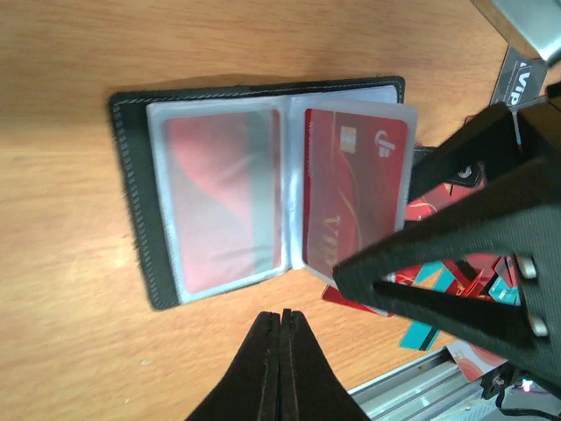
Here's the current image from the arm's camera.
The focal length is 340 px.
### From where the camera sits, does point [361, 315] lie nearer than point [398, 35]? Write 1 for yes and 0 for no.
0

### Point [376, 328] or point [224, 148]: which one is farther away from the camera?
point [376, 328]

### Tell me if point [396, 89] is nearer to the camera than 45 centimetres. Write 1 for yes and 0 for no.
1

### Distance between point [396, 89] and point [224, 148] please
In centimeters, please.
about 10.8 centimetres

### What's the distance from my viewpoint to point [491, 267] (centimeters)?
about 33.0 centimetres

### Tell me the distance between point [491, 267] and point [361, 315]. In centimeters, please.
about 16.1 centimetres

